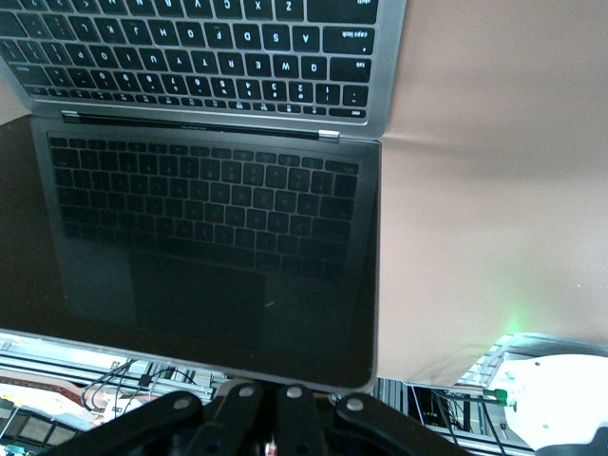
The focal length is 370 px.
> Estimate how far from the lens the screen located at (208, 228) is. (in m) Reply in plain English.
Roughly 0.203 m from the viewpoint.
